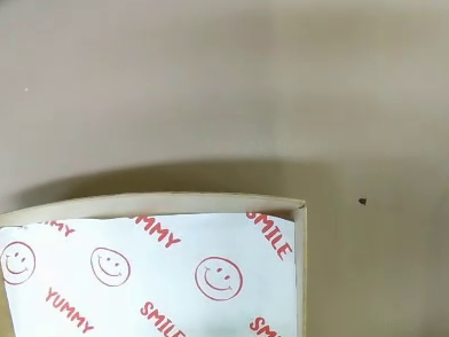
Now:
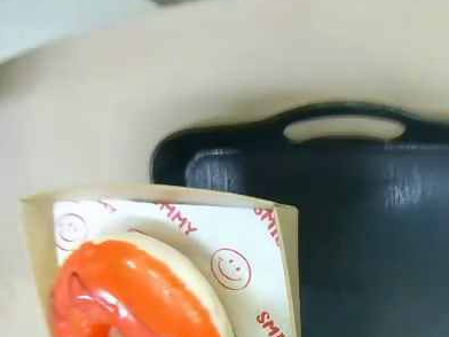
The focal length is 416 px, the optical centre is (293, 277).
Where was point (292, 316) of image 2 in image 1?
moved
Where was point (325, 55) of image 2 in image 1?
out of view
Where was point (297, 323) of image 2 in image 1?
moved
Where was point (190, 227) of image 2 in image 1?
moved
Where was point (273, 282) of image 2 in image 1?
moved
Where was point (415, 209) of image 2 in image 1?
out of view
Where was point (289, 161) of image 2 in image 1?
out of view
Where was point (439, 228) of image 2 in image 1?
out of view
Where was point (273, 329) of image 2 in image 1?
moved
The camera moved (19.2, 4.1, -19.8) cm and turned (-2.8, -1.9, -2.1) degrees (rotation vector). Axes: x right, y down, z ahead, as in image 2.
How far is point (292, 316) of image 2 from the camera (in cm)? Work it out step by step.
In image 1: it moved, so can't triangulate
Depth by eye ≈ 14.3 cm
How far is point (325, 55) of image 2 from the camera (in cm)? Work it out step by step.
In image 1: out of view, so can't triangulate
Depth by eye ≈ 27.0 cm
